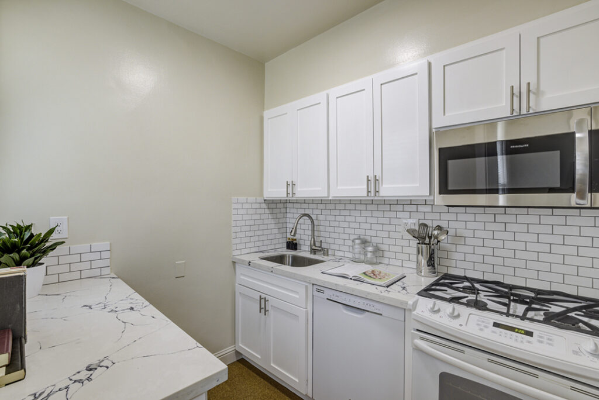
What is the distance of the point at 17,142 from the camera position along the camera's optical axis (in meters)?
1.56

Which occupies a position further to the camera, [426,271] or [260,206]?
[260,206]

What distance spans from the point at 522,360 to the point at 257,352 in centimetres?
182

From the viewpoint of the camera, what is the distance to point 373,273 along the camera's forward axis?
1.79 meters

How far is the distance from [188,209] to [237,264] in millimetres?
652

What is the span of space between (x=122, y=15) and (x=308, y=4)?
1272 mm

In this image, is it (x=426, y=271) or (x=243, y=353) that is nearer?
(x=426, y=271)

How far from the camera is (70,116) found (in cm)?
173

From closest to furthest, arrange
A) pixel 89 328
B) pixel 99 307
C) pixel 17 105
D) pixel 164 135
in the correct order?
1. pixel 89 328
2. pixel 99 307
3. pixel 17 105
4. pixel 164 135

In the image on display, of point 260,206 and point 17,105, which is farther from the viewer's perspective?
point 260,206

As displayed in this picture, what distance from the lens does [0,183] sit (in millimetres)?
1516

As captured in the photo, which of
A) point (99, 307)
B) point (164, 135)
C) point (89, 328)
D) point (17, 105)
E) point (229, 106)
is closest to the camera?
point (89, 328)

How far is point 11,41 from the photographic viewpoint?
155 cm

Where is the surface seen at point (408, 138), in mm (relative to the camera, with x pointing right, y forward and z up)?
(653, 1695, 366)

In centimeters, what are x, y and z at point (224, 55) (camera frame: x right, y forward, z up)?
(-66, 250, 128)

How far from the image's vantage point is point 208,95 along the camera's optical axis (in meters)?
2.38

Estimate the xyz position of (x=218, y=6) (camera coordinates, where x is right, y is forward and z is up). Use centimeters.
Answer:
(-57, 198, 135)

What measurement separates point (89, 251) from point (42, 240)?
1.36ft

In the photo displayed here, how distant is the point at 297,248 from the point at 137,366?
79.1 inches

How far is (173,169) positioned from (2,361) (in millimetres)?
1590

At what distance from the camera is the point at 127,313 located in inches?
47.4

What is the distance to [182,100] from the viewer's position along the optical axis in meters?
2.23

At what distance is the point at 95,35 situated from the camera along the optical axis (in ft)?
5.96
